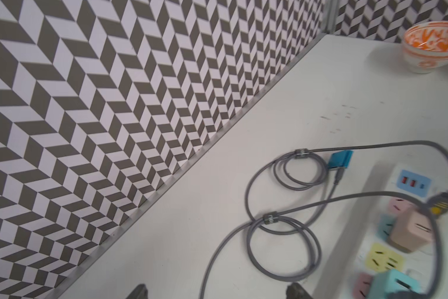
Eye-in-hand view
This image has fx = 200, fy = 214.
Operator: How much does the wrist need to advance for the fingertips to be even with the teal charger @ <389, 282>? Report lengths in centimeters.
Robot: approximately 7.0 centimeters
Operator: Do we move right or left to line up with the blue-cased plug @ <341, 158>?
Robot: right
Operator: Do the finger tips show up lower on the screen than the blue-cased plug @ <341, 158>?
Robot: yes
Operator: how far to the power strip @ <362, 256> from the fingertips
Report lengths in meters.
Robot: approximately 0.261 meters
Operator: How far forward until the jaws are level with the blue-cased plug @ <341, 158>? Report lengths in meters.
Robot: approximately 0.256 meters
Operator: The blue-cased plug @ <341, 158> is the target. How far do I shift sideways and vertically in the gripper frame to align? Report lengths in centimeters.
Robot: right 22.7 centimeters, down 3.8 centimeters
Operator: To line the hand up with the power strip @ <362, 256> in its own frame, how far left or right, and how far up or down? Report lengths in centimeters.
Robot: right 19.9 centimeters, down 11.3 centimeters
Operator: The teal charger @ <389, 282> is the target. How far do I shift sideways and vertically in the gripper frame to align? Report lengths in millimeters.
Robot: right 182 millimeters, down 89 millimeters
